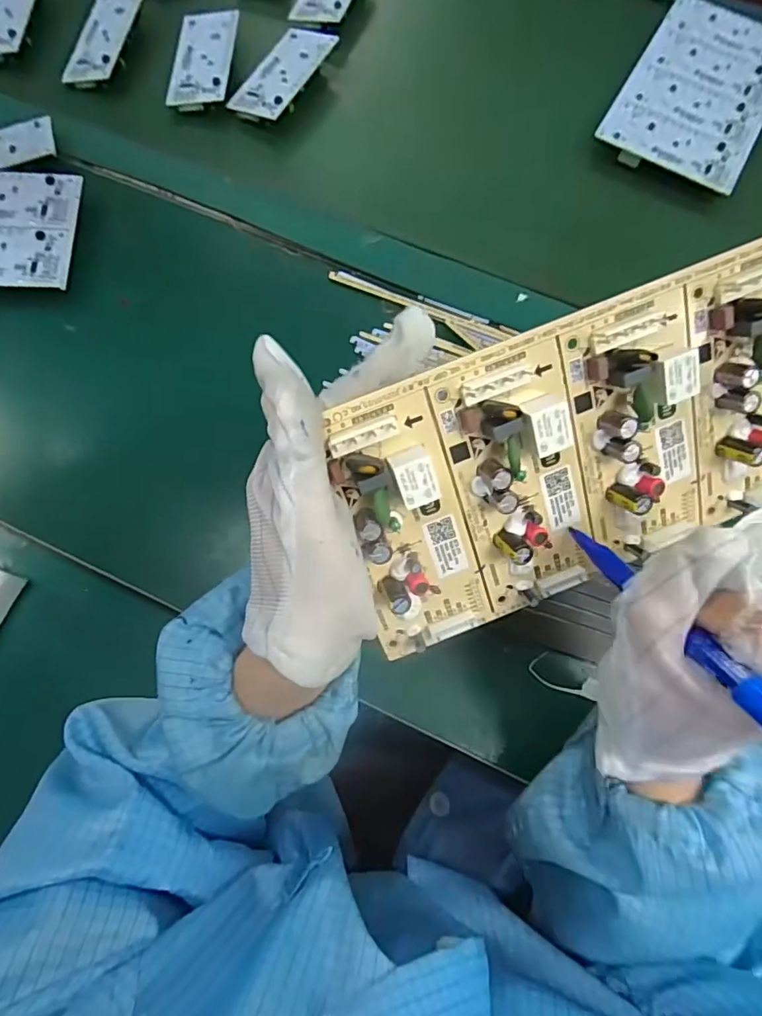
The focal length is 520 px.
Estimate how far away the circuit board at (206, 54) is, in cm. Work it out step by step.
Edges: (211, 12), (193, 110)
True span ≈ 9.5 cm
Span in the image = √((211 - 193)² + (110 - 12)²) = 100 px
Depth = focal length · true span / span in the image = 520 · 9.5 / 100 = 49.4 cm
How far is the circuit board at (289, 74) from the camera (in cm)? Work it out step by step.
Edges: (319, 31), (246, 118)
True span ≈ 10.6 cm
Span in the image = √((319 - 246)² + (118 - 31)²) = 114 px
Depth = focal length · true span / span in the image = 520 · 10.6 / 114 = 48.4 cm
